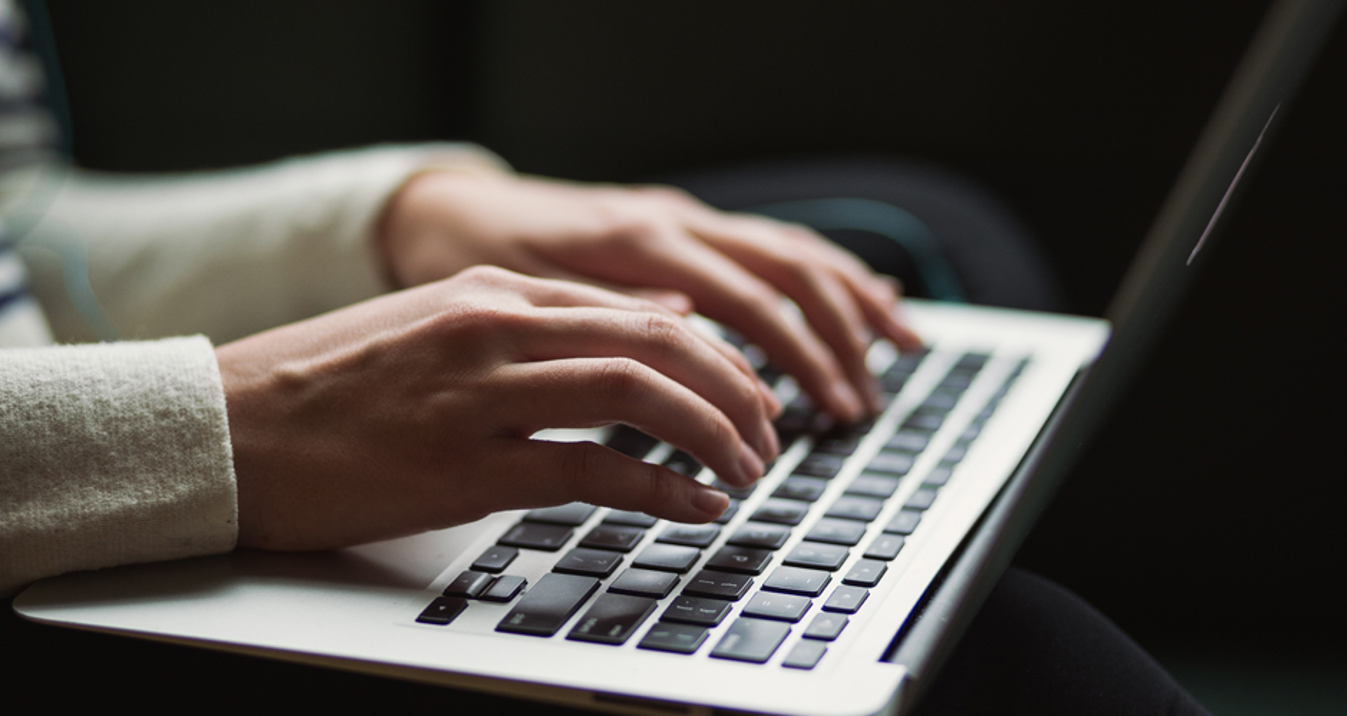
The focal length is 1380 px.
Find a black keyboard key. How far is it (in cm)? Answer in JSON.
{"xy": [548, 605], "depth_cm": 37.1}
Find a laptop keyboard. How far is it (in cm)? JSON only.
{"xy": [735, 542], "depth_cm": 40.5}
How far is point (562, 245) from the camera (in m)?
0.553
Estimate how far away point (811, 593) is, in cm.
37.3
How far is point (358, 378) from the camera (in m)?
0.407
